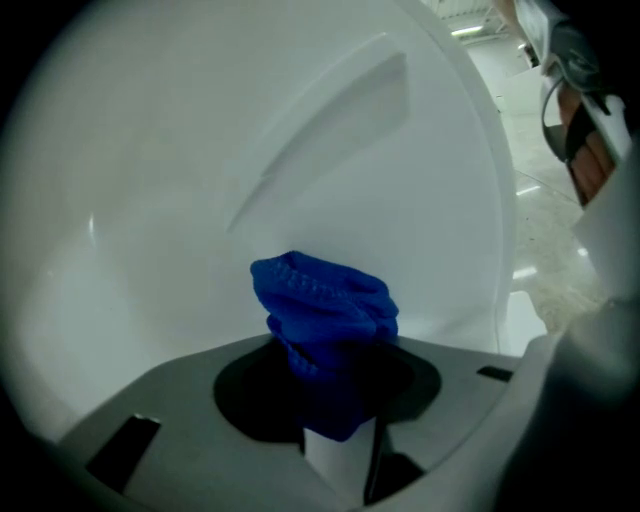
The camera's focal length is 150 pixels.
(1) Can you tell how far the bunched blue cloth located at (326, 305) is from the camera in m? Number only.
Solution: 0.075
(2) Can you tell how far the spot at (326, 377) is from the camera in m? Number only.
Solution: 0.067
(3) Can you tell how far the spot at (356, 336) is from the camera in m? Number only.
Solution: 0.074
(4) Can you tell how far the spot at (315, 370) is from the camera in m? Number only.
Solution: 0.068
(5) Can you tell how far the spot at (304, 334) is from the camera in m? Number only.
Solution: 0.072
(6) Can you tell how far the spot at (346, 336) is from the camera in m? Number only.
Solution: 0.074
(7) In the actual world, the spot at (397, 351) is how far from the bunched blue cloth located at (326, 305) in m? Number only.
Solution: 0.042
